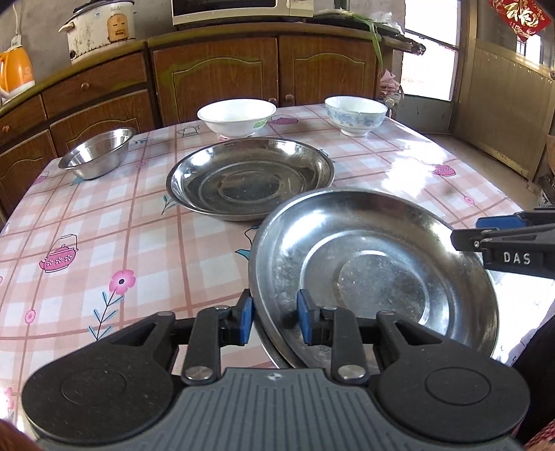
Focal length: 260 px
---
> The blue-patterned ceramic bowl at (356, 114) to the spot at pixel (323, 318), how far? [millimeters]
424
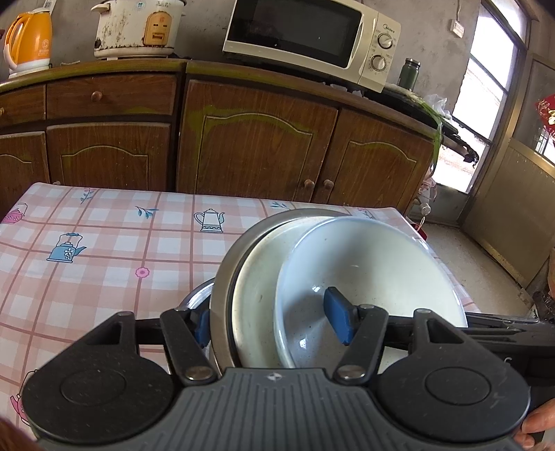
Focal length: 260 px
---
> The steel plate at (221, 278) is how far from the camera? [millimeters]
112
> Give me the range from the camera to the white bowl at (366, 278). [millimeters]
159
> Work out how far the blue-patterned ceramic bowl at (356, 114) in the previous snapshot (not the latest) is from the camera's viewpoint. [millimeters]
418
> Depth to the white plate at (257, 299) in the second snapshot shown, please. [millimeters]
103
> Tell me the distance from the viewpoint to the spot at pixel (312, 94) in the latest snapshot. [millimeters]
523
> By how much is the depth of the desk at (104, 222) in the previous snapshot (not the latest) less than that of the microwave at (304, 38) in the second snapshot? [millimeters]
200
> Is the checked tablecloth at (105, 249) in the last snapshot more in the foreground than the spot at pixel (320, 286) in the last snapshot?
no
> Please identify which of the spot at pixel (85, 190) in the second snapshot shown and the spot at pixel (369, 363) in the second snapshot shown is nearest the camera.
spot at pixel (369, 363) in the second snapshot shown
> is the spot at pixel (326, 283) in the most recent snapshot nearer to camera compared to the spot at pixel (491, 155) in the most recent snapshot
yes
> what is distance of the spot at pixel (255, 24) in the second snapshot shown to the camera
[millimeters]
451
